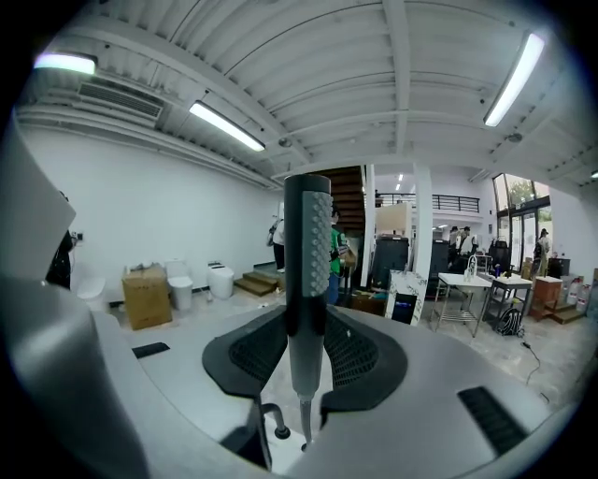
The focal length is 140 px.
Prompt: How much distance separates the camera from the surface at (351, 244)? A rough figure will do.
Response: 2.4 metres.

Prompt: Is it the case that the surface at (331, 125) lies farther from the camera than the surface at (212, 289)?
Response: Nope.

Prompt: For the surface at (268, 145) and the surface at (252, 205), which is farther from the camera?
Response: The surface at (252, 205).

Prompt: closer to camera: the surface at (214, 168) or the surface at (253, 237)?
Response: The surface at (214, 168).

